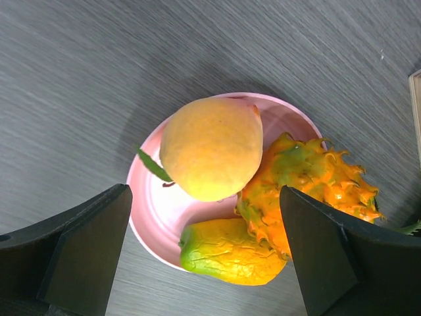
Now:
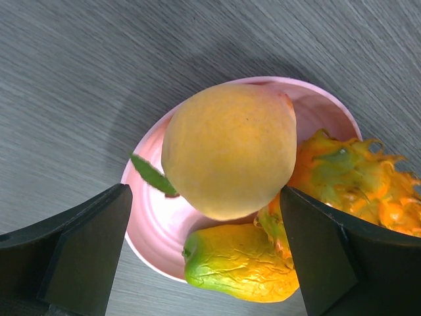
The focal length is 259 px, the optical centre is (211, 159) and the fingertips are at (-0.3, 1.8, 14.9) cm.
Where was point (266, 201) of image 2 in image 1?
[238, 186]
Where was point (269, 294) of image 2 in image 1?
[252, 276]
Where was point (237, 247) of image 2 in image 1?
[223, 236]
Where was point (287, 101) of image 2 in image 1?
[254, 110]
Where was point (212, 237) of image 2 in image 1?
[202, 228]
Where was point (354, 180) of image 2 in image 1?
[304, 168]
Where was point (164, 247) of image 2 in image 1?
[163, 238]
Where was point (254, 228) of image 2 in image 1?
[238, 220]
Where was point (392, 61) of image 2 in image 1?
[347, 81]
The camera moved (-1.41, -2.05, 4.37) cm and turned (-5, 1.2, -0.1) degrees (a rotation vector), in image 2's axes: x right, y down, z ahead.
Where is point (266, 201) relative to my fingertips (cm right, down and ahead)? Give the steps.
In image 1: (238, 186)
Lens distortion: small
Corrected for the turn = (238, 186) rotated by (5, -1.2, 0.1) degrees = (232, 163)
Shift in y = 163 - 201 = -38 px
Pixels from centre = 163 - 159 = 4 px
Depth = (focal length × move down - pixels from centre × move ahead) / shift = (259 × (-2.05) - 4 × 4.37) / (-38) = (-530.95 - 17.48) / (-38) = -548.43 / (-38) = 14.4 cm
Right of the camera = (x - centre x) × depth / focal length = (266 - 211) × 14.4 / 259 = 3.1 cm
Down from the camera = (y - centre y) × depth / focal length = (201 - 159) × 14.4 / 259 = 2.3 cm
Offset = (right, down, depth) - fingertips = (3.1, 2.3, 14.4) - (-0.3, 1.8, 14.9) = (3.4, 0.5, -0.5) cm
Would closing now pinch that exact spot? maybe
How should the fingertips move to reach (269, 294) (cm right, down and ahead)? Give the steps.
In image 1: (252, 276)
Lens distortion: small
Corrected for the turn = (252, 276) rotated by (5, -1.2, 0.1) degrees = (245, 250)
Shift in y = 250 - 294 = -44 px
Pixels from centre = 250 - 159 = 91 px
Depth = (focal length × move down - pixels from centre × move ahead) / shift = (259 × (-2.05) - 91 × 4.37) / (-44) = (-530.95 - 397.67) / (-44) = -928.62 / (-44) = 21.1 cm
Right of the camera = (x - centre x) × depth / focal length = (269 - 211) × 21.1 / 259 = 4.7 cm
Down from the camera = (y - centre y) × depth / focal length = (294 - 159) × 21.1 / 259 = 11.0 cm
Offset = (right, down, depth) - fingertips = (4.7, 11.0, 21.1) - (-0.3, 1.8, 14.9) = (5.0, 9.2, 6.2) cm
Would closing now pinch that exact spot? no
